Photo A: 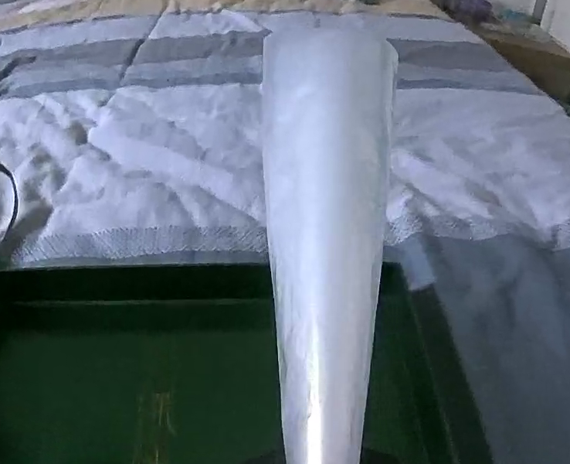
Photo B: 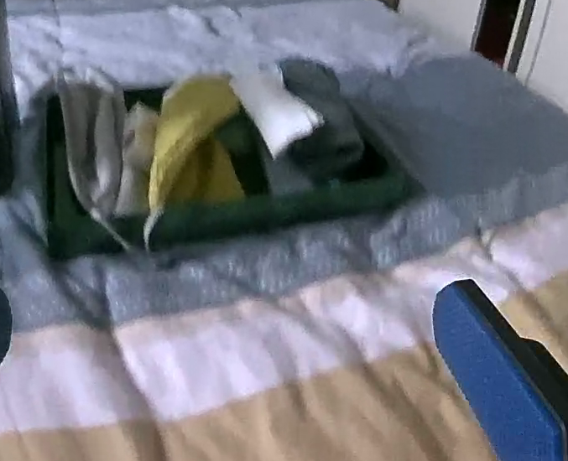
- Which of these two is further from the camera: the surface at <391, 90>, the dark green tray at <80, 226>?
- the surface at <391, 90>
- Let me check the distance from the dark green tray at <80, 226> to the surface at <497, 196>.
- about 404 millimeters
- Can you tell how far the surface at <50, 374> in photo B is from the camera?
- about 286 millimeters
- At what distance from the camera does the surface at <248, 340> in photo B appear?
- about 340 millimeters
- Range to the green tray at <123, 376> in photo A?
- about 271 millimeters
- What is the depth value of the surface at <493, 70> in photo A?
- about 754 millimeters
